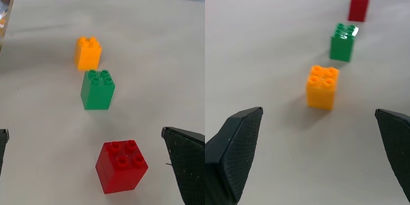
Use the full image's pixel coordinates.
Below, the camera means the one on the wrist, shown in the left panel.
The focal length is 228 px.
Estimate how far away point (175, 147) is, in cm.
9.3
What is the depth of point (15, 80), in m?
0.304
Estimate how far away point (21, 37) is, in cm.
39.1
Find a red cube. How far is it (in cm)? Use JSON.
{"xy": [120, 166], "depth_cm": 18.1}
